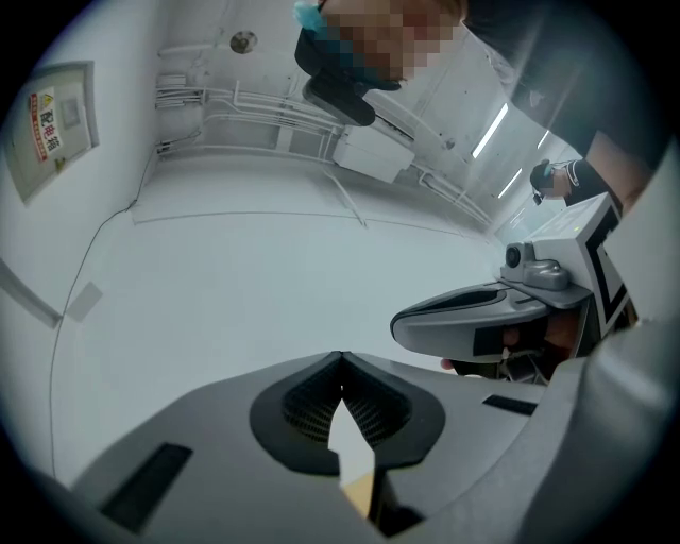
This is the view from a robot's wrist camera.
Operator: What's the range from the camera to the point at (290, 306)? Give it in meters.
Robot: 0.674
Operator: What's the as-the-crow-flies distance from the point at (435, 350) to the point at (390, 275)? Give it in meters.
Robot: 0.989
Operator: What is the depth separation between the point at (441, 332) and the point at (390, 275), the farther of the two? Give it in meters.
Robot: 0.958
